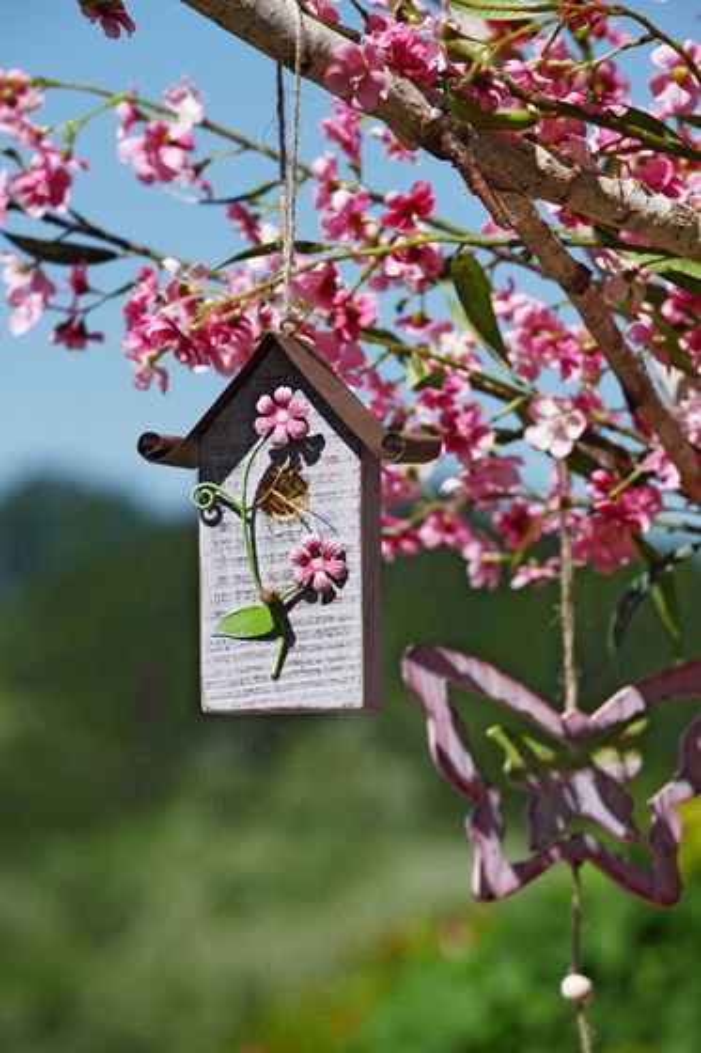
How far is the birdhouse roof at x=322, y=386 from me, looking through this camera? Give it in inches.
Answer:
Roughly 43.9 inches.
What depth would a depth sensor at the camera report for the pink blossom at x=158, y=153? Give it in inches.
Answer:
Around 57.3 inches.
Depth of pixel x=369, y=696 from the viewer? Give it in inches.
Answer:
Estimated at 43.4 inches.
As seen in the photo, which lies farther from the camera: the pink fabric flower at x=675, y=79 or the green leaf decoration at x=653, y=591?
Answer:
The green leaf decoration, by depth.
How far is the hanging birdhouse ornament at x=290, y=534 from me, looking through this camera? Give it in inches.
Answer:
44.3 inches from the camera.
